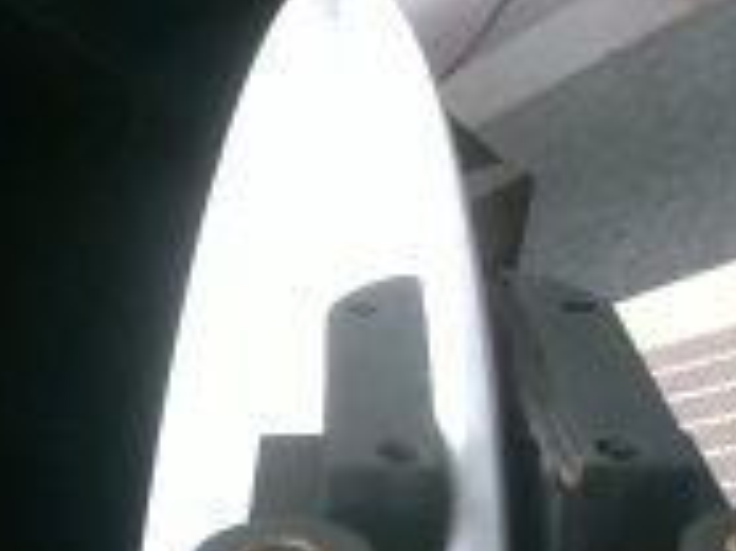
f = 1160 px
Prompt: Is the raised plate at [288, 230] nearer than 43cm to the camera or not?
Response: Yes

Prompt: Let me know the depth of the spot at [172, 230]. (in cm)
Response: 163.0cm from the camera.

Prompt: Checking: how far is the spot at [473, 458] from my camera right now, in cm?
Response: About 8.3cm.

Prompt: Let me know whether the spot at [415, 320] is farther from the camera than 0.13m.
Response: No

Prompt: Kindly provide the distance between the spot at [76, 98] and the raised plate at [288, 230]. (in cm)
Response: Approximately 139.8cm.

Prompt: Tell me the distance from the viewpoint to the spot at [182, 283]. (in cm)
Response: Somewhere near 162.6cm.

